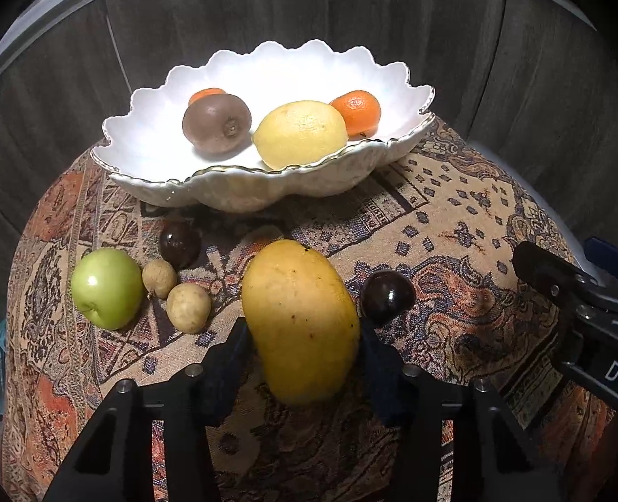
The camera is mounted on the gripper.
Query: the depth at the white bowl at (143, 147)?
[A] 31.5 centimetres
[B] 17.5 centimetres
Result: B
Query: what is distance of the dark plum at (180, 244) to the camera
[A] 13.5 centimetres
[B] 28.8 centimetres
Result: A
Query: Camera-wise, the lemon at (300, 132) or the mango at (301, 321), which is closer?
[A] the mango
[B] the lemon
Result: A
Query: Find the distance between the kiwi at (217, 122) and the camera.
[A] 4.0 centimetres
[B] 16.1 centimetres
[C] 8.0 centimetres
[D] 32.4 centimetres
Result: B
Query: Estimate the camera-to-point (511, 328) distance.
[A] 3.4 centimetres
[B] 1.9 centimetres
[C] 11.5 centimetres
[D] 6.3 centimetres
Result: C
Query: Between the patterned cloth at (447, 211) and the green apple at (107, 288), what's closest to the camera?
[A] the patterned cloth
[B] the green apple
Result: B
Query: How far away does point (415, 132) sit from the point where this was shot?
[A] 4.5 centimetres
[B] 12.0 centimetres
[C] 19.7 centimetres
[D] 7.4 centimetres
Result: B
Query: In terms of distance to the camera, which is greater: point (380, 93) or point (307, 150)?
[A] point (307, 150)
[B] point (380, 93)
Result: B
